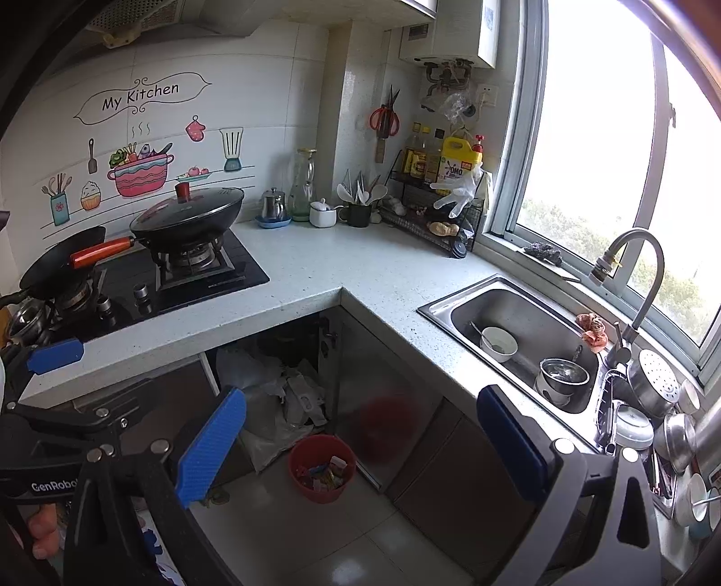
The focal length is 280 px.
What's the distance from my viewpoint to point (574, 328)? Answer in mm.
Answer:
578 mm
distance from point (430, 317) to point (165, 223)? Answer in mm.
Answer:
561 mm
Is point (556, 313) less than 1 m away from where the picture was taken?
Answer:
yes
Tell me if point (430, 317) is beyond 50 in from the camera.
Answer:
no
